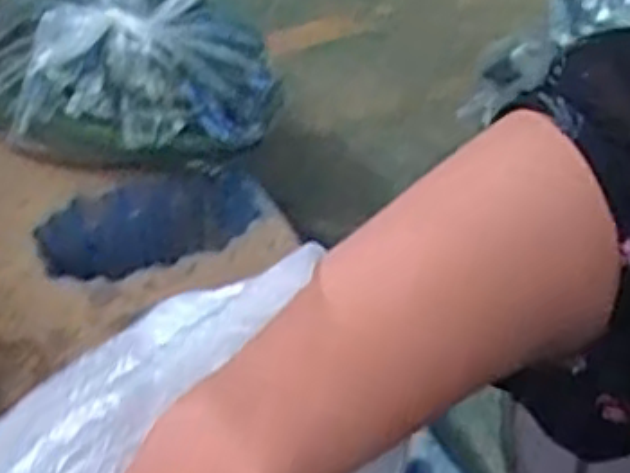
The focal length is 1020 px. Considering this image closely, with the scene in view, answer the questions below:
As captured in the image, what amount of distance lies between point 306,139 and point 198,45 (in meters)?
0.321

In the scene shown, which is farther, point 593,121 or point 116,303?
point 116,303

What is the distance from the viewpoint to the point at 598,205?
29.3cm

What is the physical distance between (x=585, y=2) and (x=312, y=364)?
3.234 feet

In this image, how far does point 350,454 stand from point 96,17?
82.1cm

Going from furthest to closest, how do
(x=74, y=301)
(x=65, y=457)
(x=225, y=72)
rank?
(x=225, y=72), (x=74, y=301), (x=65, y=457)

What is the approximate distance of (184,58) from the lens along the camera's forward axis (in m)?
1.035

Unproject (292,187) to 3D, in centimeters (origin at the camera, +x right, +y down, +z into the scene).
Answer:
(-3.1, -6.7, 139.4)

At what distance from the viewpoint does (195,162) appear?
3.510 ft

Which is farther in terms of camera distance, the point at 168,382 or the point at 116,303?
the point at 116,303

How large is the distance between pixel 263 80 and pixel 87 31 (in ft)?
0.657

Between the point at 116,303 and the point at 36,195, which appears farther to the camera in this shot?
the point at 36,195

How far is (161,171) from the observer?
1076 millimetres

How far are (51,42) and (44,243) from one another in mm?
206

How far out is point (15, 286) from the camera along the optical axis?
3.175ft

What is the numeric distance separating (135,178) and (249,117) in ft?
0.467

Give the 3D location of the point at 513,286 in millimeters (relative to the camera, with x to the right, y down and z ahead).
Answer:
(57, 14, 300)

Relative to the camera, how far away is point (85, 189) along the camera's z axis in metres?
1.086

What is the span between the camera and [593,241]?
29.4 centimetres

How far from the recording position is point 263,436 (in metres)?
0.289

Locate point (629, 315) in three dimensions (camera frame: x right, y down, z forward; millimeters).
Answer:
(91, 23, 305)

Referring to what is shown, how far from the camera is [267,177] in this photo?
1.373 m

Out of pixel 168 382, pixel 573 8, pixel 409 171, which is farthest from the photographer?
pixel 409 171
